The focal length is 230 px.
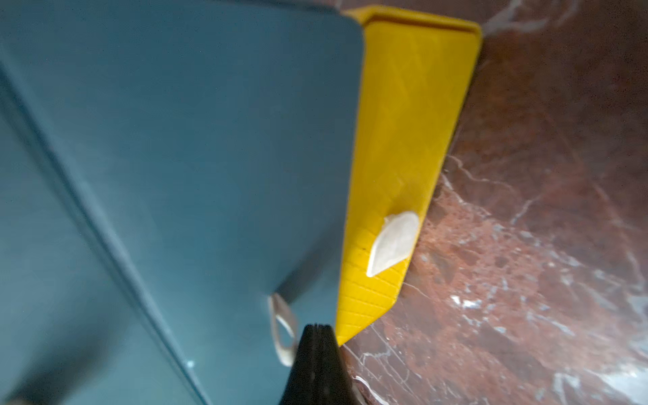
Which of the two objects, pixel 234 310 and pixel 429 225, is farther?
pixel 429 225

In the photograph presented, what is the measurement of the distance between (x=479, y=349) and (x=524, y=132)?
0.126 meters

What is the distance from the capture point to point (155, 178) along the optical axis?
0.169 ft

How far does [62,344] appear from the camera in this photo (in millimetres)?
59

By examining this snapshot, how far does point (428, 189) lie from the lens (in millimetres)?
131

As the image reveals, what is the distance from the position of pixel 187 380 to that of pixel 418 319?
166 mm

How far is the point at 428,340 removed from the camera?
0.183 metres

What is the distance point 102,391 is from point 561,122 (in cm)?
18.8

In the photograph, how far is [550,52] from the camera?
87 millimetres

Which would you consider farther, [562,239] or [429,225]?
[429,225]

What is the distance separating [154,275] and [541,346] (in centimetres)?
17.5

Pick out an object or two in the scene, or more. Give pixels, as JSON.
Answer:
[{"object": "yellow bottom drawer", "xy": [396, 175]}]

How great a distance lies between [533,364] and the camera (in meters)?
0.121

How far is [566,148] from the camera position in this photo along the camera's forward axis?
0.090 meters

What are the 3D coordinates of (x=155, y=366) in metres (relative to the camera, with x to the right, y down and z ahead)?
(-0.057, 0.054, 0.081)

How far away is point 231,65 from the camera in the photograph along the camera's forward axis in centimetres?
4.9

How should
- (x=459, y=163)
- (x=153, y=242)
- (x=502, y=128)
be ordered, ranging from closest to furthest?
(x=153, y=242) → (x=502, y=128) → (x=459, y=163)

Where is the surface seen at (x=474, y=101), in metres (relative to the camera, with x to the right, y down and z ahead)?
(0.078, -0.048, 0.113)
